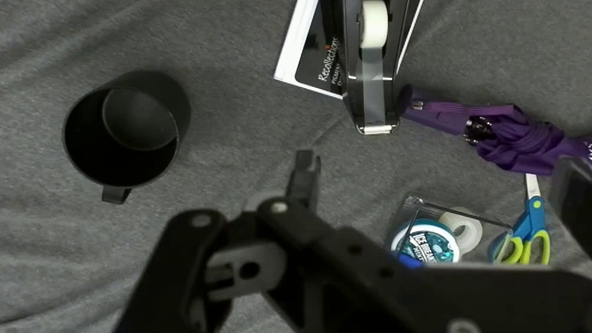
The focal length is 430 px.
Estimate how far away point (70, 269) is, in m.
0.46
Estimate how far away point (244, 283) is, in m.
0.11
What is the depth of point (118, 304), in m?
0.48
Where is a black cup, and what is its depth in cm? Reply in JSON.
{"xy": [128, 121], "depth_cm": 40.7}
